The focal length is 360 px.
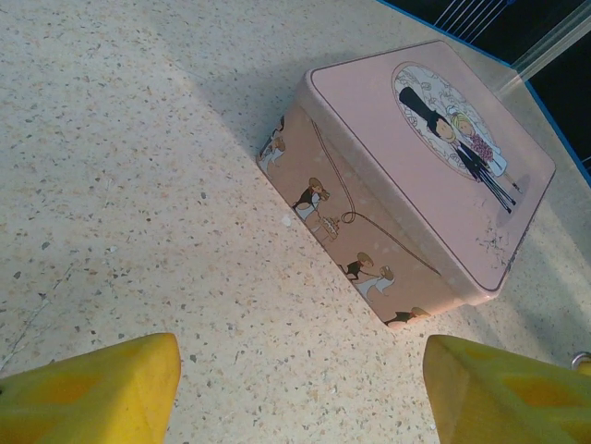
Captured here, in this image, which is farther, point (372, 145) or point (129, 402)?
point (372, 145)

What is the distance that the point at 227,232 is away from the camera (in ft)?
0.789

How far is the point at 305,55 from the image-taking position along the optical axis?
390mm

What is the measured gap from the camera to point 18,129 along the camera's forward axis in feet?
0.676

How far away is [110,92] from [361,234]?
200 mm

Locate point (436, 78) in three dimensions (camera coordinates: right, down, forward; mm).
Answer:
(123, -125, 312)

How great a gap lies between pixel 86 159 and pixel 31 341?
0.353 ft

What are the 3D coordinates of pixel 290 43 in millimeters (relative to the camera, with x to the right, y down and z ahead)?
(-5, -194, 389)

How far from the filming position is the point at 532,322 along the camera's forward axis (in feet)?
1.178

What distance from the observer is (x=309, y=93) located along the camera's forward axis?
21.6 cm

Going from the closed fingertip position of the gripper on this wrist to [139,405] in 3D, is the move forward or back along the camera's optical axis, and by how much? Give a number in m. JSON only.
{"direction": "back", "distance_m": 0.021}

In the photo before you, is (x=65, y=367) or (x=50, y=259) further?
(x=50, y=259)

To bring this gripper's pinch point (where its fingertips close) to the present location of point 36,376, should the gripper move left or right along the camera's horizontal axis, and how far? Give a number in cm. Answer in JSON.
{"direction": "left", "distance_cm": 5.1}

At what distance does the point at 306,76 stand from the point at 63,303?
0.183 m

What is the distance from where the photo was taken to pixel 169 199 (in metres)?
0.231

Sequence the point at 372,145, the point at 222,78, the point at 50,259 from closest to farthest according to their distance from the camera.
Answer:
the point at 50,259 → the point at 372,145 → the point at 222,78

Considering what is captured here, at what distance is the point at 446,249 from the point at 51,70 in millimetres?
274

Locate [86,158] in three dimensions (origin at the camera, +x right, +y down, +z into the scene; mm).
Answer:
(-128, -38, 218)

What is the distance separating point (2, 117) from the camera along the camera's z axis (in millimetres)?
205

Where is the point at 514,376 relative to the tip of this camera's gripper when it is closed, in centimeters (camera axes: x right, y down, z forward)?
(4.1, -0.5, -2.5)

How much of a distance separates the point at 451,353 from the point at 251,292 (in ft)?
0.537

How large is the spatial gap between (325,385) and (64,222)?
179 mm

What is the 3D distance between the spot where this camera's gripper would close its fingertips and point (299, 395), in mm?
137

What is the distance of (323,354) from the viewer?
0.232m

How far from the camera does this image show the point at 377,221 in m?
0.229

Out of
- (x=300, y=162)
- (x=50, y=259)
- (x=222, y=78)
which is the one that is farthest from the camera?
(x=222, y=78)
